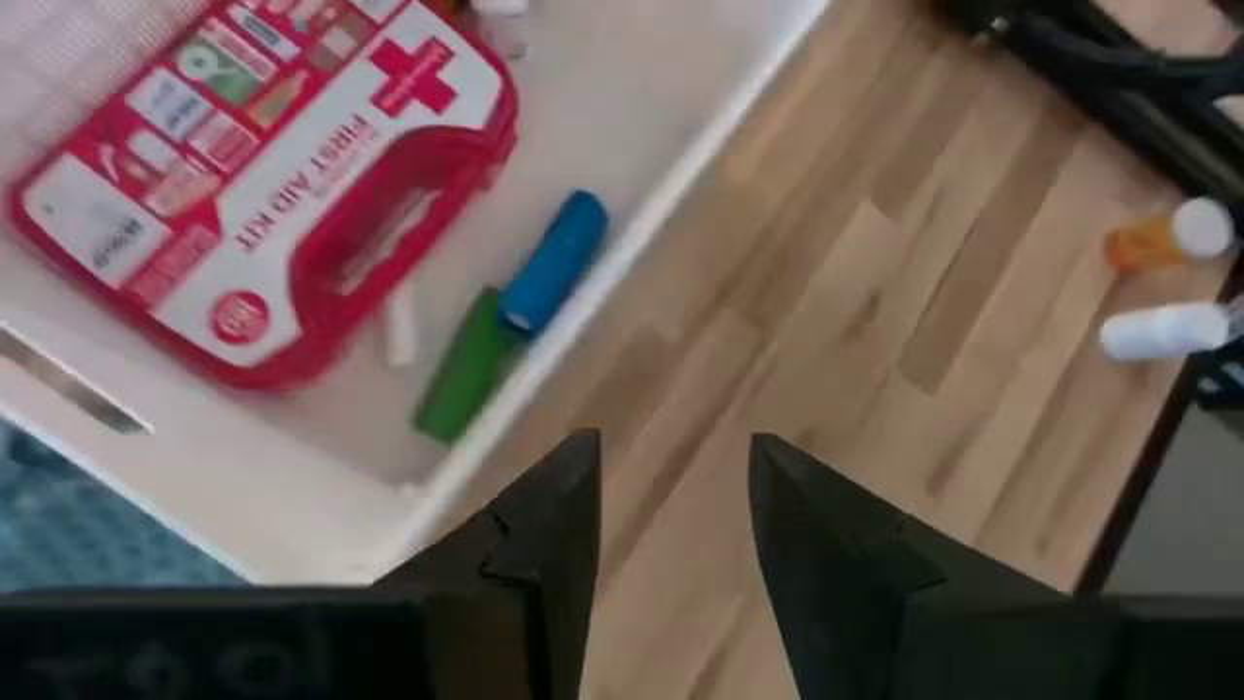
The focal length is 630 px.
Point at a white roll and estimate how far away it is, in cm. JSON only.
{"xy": [1180, 329], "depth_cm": 47.3}
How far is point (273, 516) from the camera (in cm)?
24.5
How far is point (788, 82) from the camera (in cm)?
50.6
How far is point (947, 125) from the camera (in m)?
0.527
